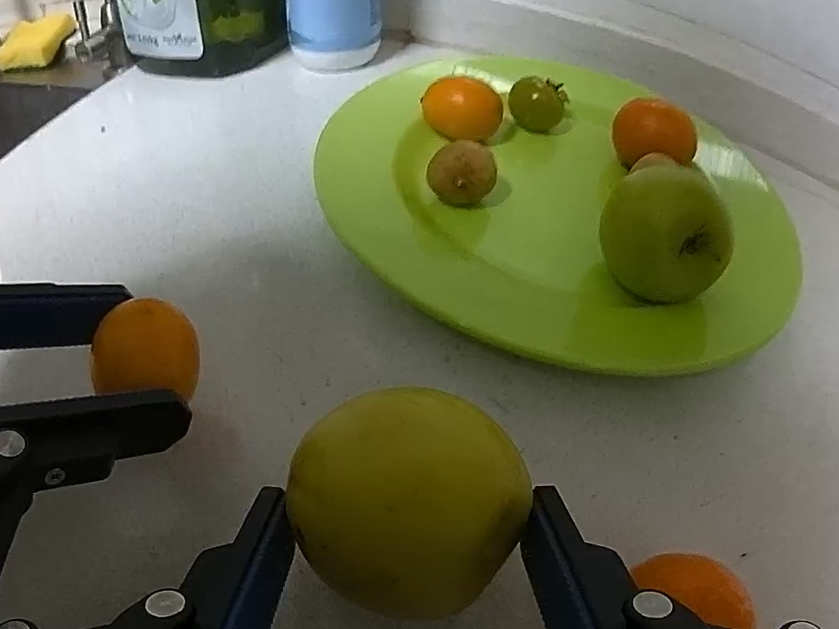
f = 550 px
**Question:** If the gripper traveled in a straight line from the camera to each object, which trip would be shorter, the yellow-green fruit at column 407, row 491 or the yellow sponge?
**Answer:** the yellow-green fruit

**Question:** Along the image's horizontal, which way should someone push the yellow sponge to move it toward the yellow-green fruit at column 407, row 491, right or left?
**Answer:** right

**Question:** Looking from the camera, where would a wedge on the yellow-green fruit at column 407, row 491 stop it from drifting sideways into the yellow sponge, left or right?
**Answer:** left

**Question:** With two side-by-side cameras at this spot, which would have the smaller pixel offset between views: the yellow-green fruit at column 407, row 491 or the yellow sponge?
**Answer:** the yellow sponge

